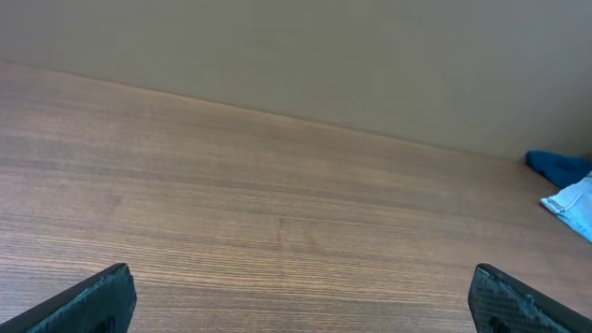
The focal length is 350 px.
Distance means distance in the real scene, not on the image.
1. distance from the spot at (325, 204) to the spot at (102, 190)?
0.245 metres
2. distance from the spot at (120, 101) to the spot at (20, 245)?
0.288 metres
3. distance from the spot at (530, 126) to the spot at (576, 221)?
0.216 metres
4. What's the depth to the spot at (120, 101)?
0.517 metres
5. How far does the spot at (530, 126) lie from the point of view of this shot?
0.690 metres
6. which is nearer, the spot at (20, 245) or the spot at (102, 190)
the spot at (20, 245)
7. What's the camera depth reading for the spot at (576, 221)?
0.562 metres
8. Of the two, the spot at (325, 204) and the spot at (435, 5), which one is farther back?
the spot at (435, 5)
